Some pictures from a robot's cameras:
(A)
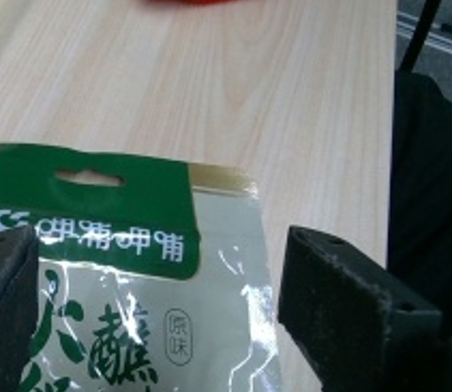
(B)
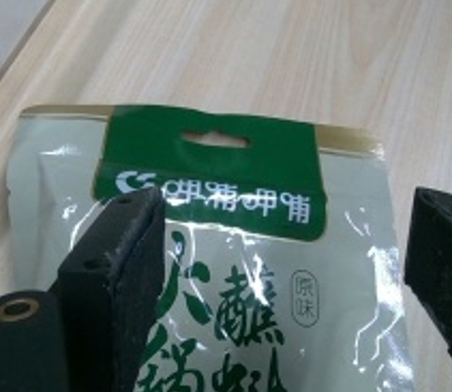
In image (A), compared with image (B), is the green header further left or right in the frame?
Left.

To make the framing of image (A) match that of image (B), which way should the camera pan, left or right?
Left.

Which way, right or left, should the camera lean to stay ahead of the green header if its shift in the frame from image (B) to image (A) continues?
Left.

